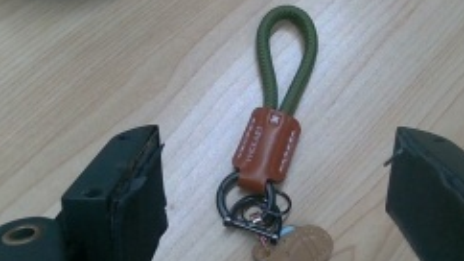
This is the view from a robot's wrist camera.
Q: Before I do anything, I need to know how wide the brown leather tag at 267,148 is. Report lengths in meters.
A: 0.024 m
